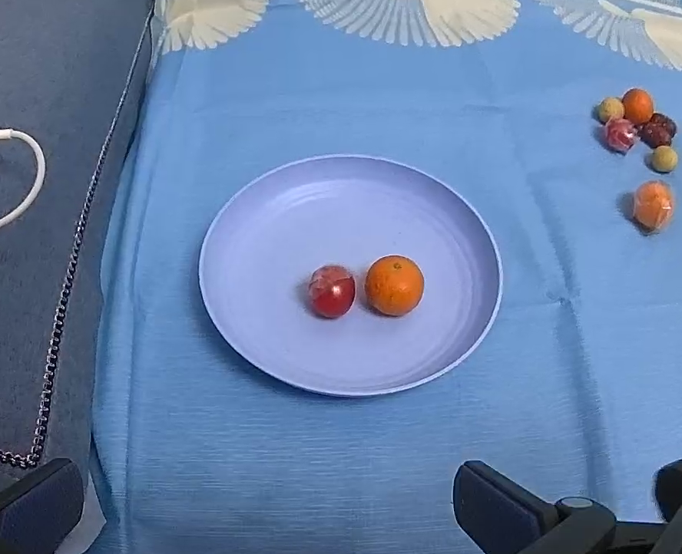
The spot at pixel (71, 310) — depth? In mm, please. Approximately 329 mm
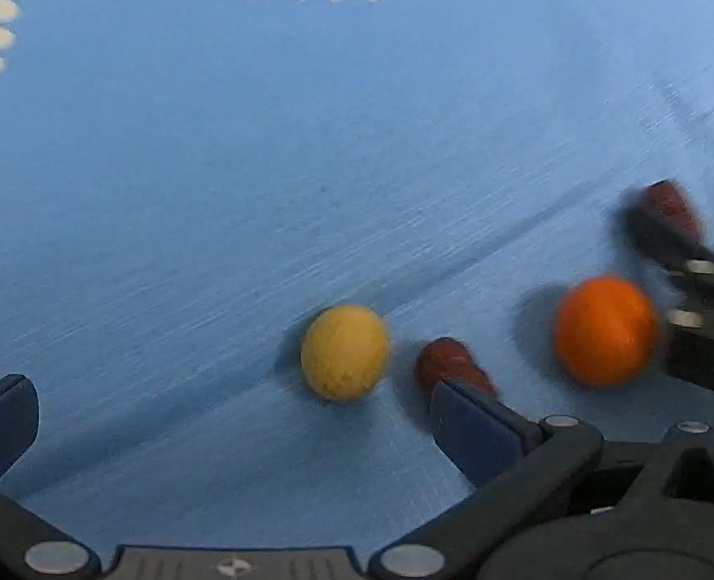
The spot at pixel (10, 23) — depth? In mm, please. Approximately 204 mm
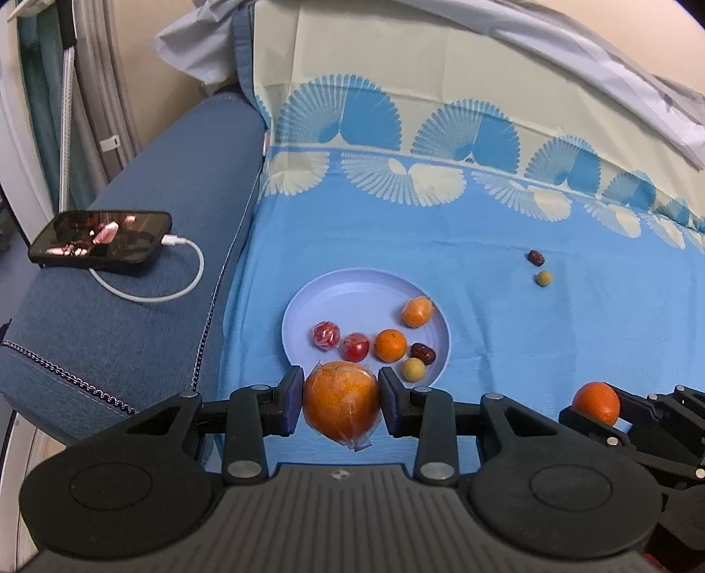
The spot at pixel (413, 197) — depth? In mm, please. Approximately 619 mm
